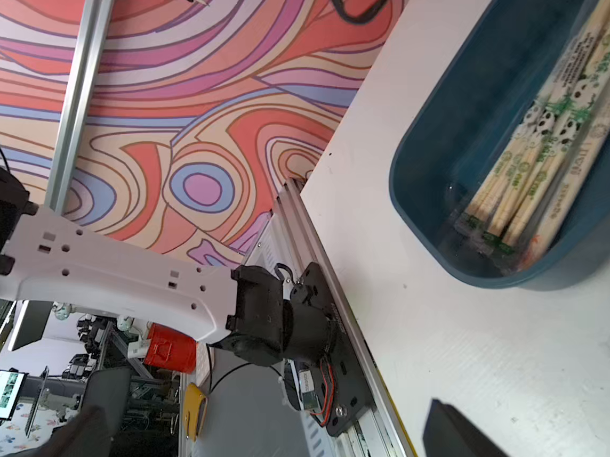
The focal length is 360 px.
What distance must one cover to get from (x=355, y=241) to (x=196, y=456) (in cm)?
50.8

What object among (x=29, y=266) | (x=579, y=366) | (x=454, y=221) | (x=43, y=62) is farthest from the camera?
(x=43, y=62)

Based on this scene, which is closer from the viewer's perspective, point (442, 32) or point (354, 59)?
point (442, 32)

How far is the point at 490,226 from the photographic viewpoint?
30.1 centimetres

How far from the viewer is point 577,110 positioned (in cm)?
27.3

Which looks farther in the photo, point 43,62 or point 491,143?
point 43,62

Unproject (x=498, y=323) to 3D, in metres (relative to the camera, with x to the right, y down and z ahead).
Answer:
(0.143, 0.066, 0.284)

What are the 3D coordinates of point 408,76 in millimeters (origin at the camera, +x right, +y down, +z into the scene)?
(128, -179, 462)

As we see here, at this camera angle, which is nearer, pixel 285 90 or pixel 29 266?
pixel 29 266

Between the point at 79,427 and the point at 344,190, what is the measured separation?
1.488ft

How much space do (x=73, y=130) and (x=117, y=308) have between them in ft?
1.14

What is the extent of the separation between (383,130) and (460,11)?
0.14 meters

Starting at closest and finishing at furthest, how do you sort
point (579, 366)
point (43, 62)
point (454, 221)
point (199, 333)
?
point (579, 366)
point (454, 221)
point (199, 333)
point (43, 62)

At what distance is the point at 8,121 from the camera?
51.3 centimetres

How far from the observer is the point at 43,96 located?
0.51 metres

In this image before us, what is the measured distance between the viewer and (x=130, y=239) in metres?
0.65

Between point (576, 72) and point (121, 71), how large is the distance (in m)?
0.53

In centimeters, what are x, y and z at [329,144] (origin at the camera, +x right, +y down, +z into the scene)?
(3.7, -12.5, 57.6)

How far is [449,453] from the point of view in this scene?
0.09m

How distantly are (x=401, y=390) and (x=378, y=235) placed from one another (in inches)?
6.08

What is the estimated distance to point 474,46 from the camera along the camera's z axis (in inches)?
12.03

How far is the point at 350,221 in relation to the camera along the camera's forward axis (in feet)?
1.56

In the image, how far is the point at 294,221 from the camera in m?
0.60
